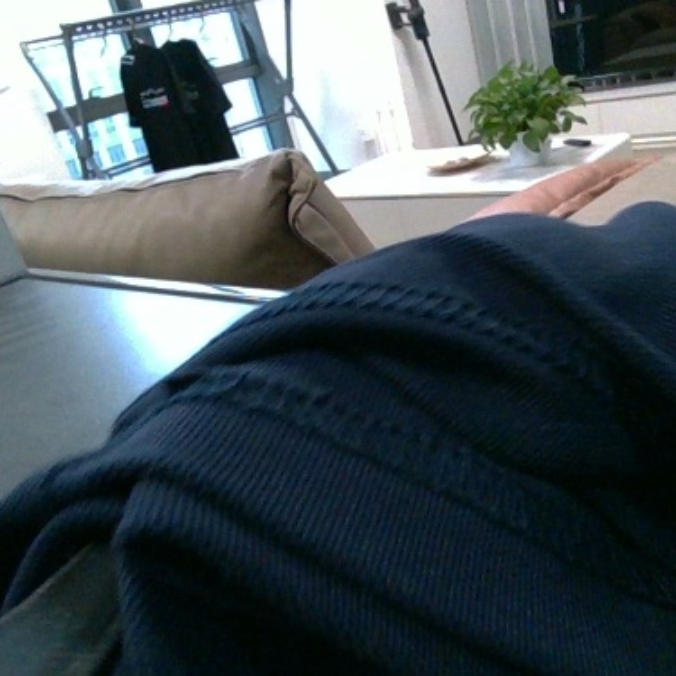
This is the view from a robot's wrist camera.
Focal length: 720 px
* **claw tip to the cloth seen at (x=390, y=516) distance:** 2.8 cm.
